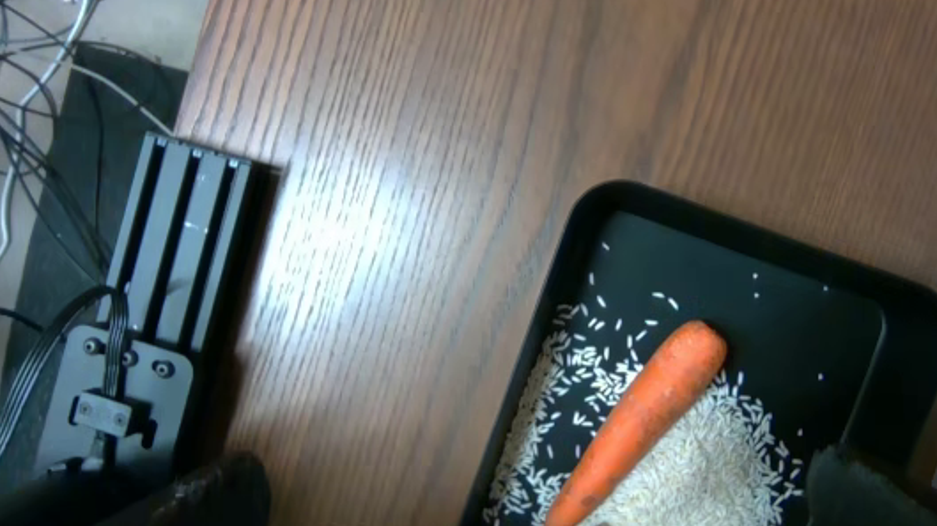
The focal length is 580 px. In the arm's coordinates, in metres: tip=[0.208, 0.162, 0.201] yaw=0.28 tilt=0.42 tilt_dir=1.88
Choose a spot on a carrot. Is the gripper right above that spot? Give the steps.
Carrot: pixel (673, 378)
Going straight down, the gripper lands at: (542, 328)
Error right in the picture: about 0.064 m
Error up in the picture: about -0.021 m
Picture right, in the arm's axes = (cos(yaw), sin(yaw)) = (cos(0.28), sin(0.28)) = (0.961, 0.276)
Picture up, in the arm's axes = (-sin(yaw), cos(yaw)) = (-0.276, 0.961)
Move = error right * picture right + error up * picture up = 0.064 * (0.961, 0.276) + (-0.021) * (-0.276, 0.961) = (0.067, -0.003) m
New position = tip + move = (0.208, 0.162) + (0.067, -0.003) = (0.275, 0.159) m
Distance to move = sqrt(0.067^2 + (-0.003)^2) = 0.067 m
Lined up (within 0.02 m)? 0.067 >= 0.02, so no
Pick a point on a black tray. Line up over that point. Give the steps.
Black tray: pixel (840, 333)
Going straight down, the gripper lands at: (542, 328)
Error right in the picture: about 0.155 m
Error up in the picture: about -0.002 m
Picture right, in the arm's axes = (cos(yaw), sin(yaw)) = (cos(0.28), sin(0.28)) = (0.961, 0.276)
Picture up, in the arm's axes = (-sin(yaw), cos(yaw)) = (-0.276, 0.961)
Move = error right * picture right + error up * picture up = 0.155 * (0.961, 0.276) + (-0.002) * (-0.276, 0.961) = (0.150, 0.041) m
New position = tip + move = (0.208, 0.162) + (0.150, 0.041) = (0.358, 0.203) m
Distance to move = sqrt(0.150^2 + 0.041^2) = 0.156 m
Lined up before the move (within 0.02 m)? 0.156 >= 0.02, so no
